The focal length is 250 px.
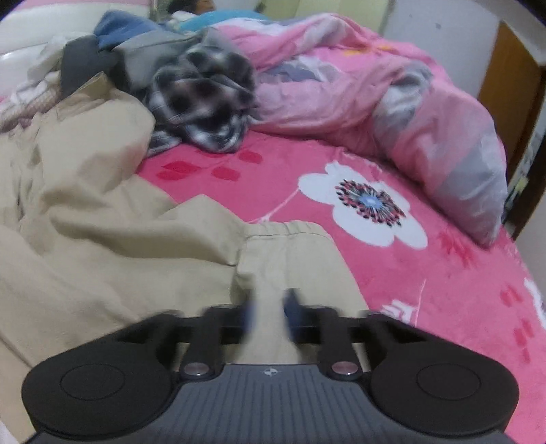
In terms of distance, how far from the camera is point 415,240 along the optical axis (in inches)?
14.34

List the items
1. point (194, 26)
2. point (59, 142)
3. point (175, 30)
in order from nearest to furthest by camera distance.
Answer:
point (59, 142) < point (175, 30) < point (194, 26)

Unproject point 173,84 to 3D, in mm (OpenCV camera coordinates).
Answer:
(-173, -267, 377)

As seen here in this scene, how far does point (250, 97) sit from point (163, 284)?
16.92 inches

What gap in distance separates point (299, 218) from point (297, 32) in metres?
0.625

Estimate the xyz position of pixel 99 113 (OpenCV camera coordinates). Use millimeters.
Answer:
(-285, -202, 321)

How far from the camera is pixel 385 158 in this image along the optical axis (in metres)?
0.596

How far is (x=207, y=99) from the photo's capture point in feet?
1.345

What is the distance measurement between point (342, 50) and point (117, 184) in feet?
2.539

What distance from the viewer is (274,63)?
1.996ft

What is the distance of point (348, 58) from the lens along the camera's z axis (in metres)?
0.627

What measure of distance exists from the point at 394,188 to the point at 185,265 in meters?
0.478

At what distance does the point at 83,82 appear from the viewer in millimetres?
341

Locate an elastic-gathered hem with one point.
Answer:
[290, 227]

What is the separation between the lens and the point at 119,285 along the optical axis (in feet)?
0.498

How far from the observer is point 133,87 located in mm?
385

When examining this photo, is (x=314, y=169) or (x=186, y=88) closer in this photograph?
(x=186, y=88)

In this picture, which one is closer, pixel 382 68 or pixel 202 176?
pixel 202 176
